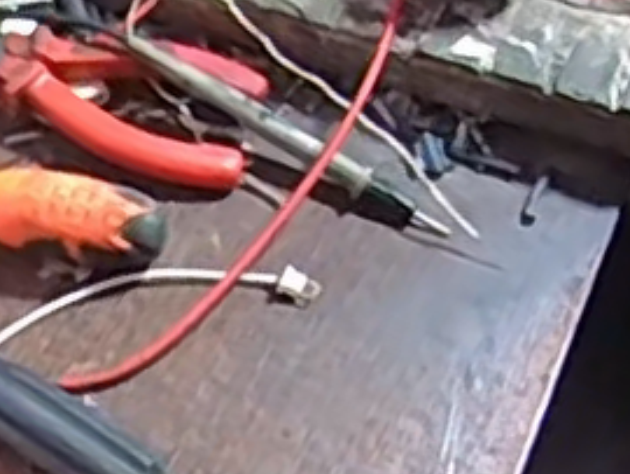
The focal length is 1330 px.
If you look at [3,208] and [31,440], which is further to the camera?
[3,208]

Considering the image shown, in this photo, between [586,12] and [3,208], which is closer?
[3,208]

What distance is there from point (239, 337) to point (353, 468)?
56 mm

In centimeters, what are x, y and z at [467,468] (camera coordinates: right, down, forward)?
(4.4, 6.6, 38.3)

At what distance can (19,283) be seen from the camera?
415 mm

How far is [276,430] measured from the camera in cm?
38.7

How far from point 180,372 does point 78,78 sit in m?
0.12

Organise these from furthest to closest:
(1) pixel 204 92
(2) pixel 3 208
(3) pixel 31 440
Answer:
(1) pixel 204 92, (2) pixel 3 208, (3) pixel 31 440

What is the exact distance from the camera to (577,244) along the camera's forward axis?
0.44 m

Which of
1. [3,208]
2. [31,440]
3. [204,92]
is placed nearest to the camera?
[31,440]

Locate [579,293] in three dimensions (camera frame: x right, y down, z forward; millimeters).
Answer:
(84, 18, 422)

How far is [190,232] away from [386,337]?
0.07 meters

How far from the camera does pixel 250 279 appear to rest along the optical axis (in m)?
0.42

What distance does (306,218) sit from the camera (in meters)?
0.44

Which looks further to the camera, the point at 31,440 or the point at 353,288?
the point at 353,288

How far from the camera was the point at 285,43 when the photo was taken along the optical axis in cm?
46.1

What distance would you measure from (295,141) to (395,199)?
0.04m

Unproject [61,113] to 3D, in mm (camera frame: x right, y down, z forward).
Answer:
(-84, -41, 443)

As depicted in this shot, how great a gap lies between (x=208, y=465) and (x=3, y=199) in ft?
0.34

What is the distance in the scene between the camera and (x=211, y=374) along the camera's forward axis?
15.64 inches

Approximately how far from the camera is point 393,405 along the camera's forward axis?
1.293 ft

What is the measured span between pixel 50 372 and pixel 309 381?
76mm

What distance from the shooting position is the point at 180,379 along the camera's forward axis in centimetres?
39.5
